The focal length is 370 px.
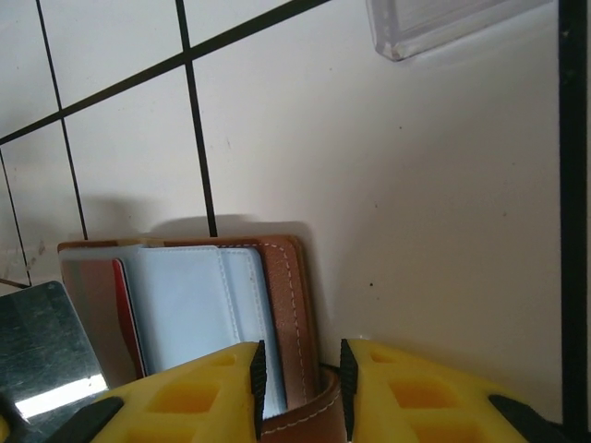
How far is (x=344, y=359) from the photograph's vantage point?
0.09 metres

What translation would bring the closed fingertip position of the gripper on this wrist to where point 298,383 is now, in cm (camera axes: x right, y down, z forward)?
(-0.1, 1.2, 1.4)

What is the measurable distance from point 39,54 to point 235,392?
0.20m

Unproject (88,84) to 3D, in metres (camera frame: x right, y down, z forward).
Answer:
(-0.090, -0.062, 0.158)

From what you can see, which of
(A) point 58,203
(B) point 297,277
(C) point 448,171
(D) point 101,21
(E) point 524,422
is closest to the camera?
(E) point 524,422

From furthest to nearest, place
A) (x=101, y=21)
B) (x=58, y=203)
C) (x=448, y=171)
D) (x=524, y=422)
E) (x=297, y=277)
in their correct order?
1. (x=58, y=203)
2. (x=101, y=21)
3. (x=297, y=277)
4. (x=448, y=171)
5. (x=524, y=422)

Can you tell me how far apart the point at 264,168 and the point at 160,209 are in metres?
0.06

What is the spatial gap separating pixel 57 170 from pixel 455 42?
0.649ft

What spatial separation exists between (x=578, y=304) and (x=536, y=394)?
22 millimetres

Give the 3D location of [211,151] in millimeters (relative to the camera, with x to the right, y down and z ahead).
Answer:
(-27, -24, 119)

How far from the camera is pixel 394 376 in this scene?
0.07m

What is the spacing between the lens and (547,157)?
6.7 cm

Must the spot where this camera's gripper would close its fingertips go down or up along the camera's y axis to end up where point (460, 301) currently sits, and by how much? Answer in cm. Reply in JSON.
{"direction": "up", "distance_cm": 1.7}

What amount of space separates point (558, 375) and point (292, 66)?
0.303 feet

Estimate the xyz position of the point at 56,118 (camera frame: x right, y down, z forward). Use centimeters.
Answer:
(-12.0, -5.4, 18.1)

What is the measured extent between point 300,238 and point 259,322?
2.9 cm

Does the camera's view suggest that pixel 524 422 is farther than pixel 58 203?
No

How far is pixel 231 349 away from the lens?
0.08 metres

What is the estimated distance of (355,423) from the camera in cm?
8.1

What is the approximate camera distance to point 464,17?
0.07 metres

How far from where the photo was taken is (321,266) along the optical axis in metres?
0.10

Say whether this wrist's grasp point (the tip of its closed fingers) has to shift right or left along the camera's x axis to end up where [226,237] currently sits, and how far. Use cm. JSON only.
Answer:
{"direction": "left", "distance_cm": 2.5}

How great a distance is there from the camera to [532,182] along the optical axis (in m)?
0.07

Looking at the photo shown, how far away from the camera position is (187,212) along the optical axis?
0.13 m

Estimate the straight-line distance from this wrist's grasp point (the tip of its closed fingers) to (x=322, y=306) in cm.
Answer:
1.7

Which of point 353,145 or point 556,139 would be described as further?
point 353,145

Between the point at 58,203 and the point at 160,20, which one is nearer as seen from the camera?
the point at 160,20
